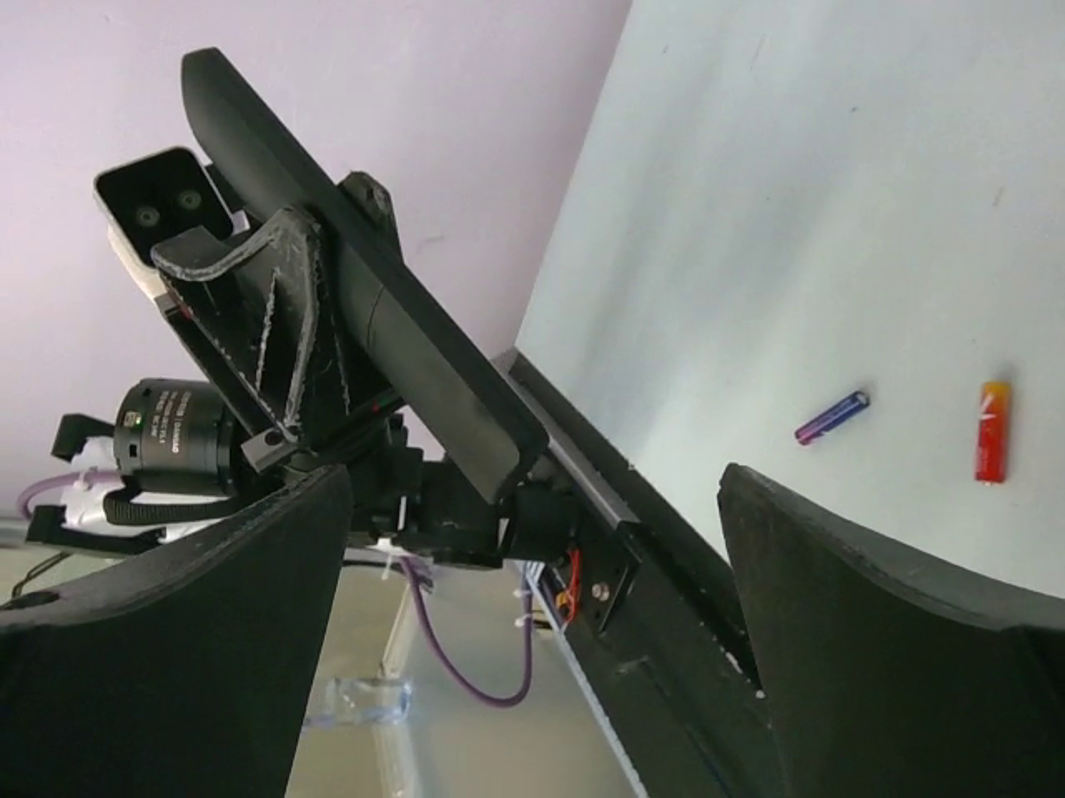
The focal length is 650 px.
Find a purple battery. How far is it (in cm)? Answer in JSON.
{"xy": [856, 403], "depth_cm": 33.4}
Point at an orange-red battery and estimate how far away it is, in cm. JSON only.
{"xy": [992, 433], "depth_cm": 27.2}
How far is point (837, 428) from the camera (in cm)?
34.9
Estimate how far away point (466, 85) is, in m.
0.686
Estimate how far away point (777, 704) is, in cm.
11.3
